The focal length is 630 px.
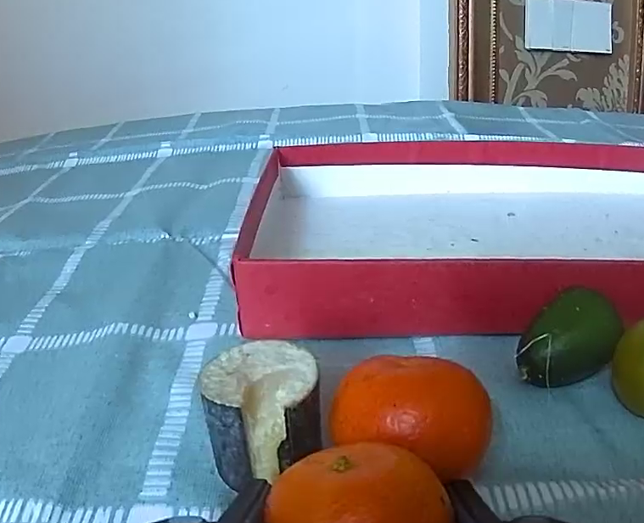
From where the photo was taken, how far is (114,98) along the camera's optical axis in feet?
2.825

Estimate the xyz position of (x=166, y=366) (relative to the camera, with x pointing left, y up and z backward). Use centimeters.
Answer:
(6.0, -3.9, -23.4)

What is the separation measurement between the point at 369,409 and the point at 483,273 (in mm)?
89

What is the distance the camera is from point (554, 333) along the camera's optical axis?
203mm

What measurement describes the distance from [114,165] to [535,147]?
0.342 metres

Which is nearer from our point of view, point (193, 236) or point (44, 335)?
point (44, 335)

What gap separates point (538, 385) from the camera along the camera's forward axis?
0.683 feet

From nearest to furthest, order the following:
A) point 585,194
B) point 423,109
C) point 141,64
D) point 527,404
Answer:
point 527,404
point 585,194
point 423,109
point 141,64

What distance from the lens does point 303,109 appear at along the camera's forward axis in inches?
26.70

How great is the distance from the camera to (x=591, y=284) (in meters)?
0.224

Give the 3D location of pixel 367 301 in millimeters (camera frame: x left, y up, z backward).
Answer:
(-17, -15, -234)

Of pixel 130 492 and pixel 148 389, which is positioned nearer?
pixel 130 492

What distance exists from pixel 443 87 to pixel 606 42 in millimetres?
307

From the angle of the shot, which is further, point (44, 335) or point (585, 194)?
point (585, 194)

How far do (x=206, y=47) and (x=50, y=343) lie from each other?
0.705 metres

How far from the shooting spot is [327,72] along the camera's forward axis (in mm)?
929

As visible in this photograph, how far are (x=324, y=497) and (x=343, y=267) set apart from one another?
0.388ft

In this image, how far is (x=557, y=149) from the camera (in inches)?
15.46

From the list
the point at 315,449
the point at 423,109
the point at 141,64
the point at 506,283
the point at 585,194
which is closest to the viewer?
the point at 315,449

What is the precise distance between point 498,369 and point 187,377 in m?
0.114

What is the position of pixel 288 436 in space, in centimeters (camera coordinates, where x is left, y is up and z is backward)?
(0.9, -4.6, -16.4)

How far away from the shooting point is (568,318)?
0.205 meters

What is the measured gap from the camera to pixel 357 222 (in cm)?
35.3
